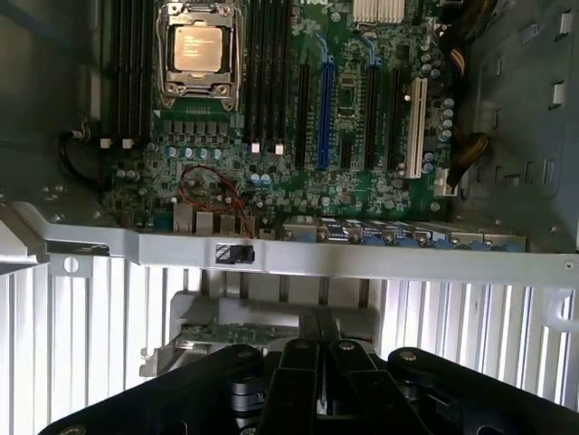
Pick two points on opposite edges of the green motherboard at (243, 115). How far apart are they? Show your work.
True size ~ 31.8 cm
Edges: (103, 115), (451, 115)
Size in pixels = 451 - 103 = 348 px
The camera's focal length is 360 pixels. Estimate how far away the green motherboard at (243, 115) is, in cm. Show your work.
Depth = focal length * true size / size in pixels = 360 * 31.8 / 348 = 32.9 cm
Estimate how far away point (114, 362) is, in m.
0.37
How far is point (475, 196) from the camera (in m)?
0.29
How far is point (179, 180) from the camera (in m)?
0.33
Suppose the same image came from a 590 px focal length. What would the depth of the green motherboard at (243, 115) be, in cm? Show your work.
Depth = focal length * true size / size in pixels = 590 * 31.8 / 348 = 53.9 cm
